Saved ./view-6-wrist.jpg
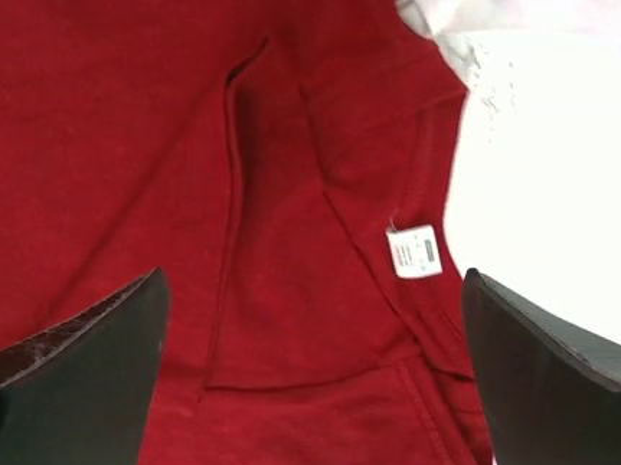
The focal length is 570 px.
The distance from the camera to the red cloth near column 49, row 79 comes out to 0.230 meters.
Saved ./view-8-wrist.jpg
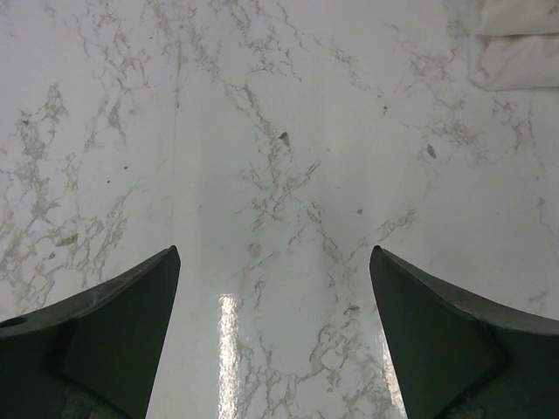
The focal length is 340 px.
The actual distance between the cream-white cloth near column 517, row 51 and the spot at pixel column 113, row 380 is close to 0.341 meters.
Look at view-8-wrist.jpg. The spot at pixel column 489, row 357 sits 0.067 meters from the camera.
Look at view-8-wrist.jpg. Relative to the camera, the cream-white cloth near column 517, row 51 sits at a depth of 0.269 meters.
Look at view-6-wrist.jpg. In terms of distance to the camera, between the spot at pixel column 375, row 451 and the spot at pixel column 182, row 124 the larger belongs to the spot at pixel column 375, row 451.
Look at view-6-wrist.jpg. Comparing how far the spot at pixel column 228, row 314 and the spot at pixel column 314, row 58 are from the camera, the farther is the spot at pixel column 228, row 314.
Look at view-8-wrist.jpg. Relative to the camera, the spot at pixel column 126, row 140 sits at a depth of 0.351 meters.
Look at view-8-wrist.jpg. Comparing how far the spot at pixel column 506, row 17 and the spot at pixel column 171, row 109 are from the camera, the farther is the spot at pixel column 171, row 109.
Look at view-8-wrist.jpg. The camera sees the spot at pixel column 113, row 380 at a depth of 0.091 meters.
